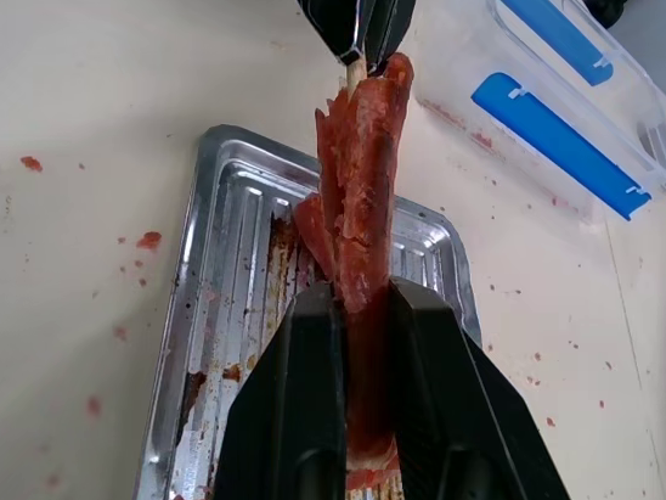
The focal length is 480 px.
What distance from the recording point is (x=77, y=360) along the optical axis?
0.461ft

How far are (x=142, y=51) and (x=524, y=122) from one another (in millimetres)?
211

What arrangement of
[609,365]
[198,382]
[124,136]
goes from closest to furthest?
[198,382]
[124,136]
[609,365]

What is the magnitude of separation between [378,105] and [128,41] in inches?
6.02

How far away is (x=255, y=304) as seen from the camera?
0.174 metres

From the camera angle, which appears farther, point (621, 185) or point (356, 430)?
point (621, 185)

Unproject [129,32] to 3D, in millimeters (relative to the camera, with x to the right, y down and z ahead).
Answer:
(-86, -92, 203)

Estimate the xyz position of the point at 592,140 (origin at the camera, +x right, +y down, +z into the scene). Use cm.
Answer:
(16.2, -6.8, 29.7)

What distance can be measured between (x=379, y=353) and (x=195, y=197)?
0.363 ft

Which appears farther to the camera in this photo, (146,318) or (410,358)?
(146,318)

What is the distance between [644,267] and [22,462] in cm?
46.1

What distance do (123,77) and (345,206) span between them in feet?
0.479

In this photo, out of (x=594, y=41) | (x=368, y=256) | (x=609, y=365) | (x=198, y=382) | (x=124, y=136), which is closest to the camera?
(x=368, y=256)

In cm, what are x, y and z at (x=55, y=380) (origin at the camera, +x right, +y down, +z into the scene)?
(-7.9, 3.7, 13.5)

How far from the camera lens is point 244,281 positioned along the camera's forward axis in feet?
0.574

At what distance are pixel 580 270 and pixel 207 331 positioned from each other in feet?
0.955

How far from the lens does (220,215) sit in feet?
0.584

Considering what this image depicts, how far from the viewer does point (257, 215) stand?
0.618 feet

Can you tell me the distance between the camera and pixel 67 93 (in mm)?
176

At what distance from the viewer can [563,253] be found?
1.124 ft

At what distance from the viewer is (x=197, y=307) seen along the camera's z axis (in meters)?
0.157

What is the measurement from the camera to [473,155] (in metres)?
0.329

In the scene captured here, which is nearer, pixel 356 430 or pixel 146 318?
pixel 356 430
